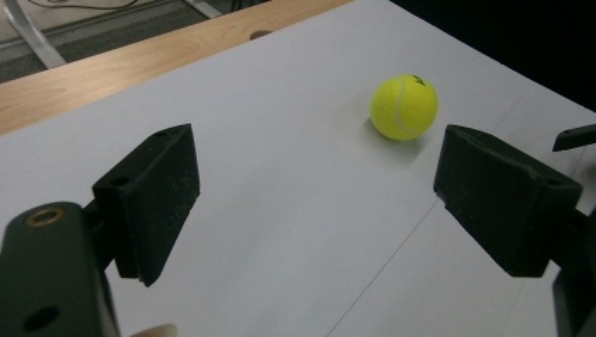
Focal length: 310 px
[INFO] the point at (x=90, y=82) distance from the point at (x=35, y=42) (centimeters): 137.2
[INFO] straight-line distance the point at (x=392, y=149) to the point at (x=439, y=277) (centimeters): 13.4
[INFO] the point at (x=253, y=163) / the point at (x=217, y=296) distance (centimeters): 12.0
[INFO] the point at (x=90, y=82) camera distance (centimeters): 34.7
